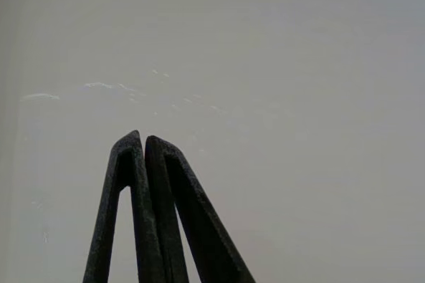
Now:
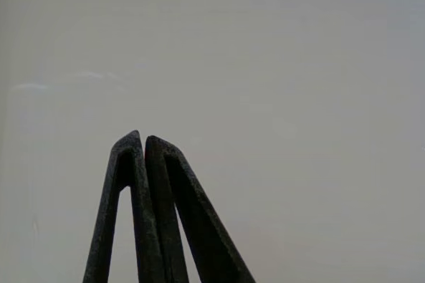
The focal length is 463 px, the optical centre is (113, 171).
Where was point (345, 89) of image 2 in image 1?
[350, 101]
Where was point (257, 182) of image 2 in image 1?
[262, 192]
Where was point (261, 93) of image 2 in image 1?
[267, 104]
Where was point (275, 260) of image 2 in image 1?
[280, 270]
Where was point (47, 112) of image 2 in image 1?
[56, 122]
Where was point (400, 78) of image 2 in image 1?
[406, 90]
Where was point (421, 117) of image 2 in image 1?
out of view
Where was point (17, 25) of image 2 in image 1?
[27, 36]
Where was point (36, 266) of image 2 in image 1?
[44, 274]
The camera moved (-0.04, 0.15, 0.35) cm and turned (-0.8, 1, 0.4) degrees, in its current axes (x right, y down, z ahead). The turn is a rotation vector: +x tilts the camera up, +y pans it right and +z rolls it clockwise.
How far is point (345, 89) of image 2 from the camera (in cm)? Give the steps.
Same point in image 1: (350, 101)
Lens distortion: small
With the camera's turn undone = (350, 101) rotated by (0.8, -1, -0.4) degrees = (340, 93)
Parallax in x = 340 - 345 = -5 px, too small to triangulate
Depth by eye ≈ 24.8 cm
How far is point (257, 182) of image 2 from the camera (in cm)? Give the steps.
Same point in image 1: (262, 192)
Lens distortion: small
With the camera's turn undone = (262, 192) rotated by (0.8, -1, -0.4) degrees = (253, 184)
Parallax in x = 253 - 257 = -4 px, too small to triangulate
Depth by eye ≈ 21.6 cm
